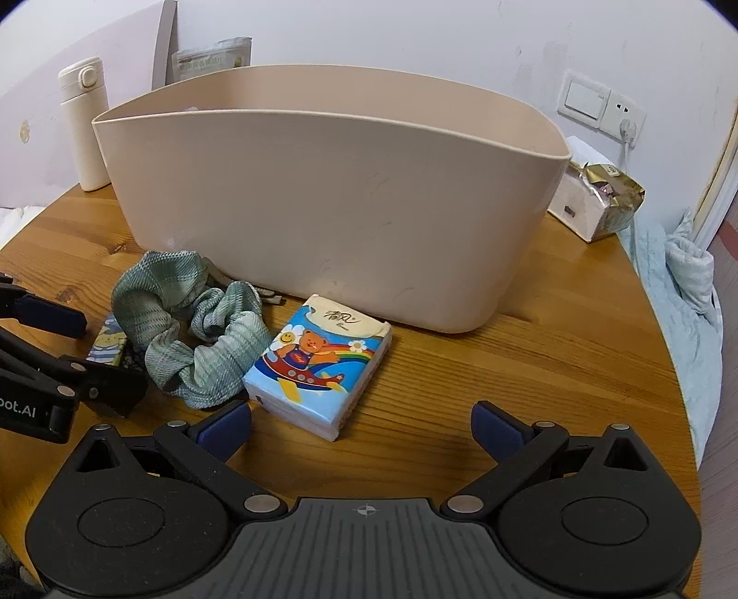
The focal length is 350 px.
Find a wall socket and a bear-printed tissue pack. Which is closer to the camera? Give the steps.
Wall socket: at (618, 108), depth ≈ 39.8 cm
Bear-printed tissue pack: at (311, 377), depth ≈ 15.1 cm
Depths: 15.1 < 39.8
Answer: bear-printed tissue pack
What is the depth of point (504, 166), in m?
0.108
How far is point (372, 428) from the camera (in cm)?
16.0
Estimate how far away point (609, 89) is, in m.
0.382
